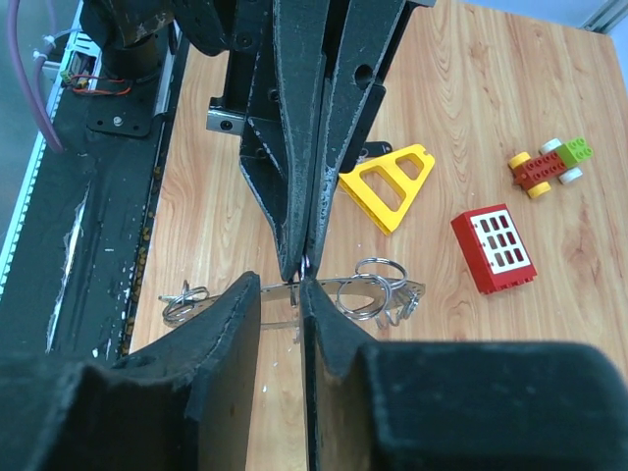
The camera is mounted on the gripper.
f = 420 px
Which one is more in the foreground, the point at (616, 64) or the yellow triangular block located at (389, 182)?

The yellow triangular block located at (389, 182) is nearer the lens.

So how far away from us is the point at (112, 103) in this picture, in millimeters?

485 mm from the camera.

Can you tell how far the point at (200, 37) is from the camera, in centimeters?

Maybe 28.8 cm.

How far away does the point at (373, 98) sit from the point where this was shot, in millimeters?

About 194 mm.

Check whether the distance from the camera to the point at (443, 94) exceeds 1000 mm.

no

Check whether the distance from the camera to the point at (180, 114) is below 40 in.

yes

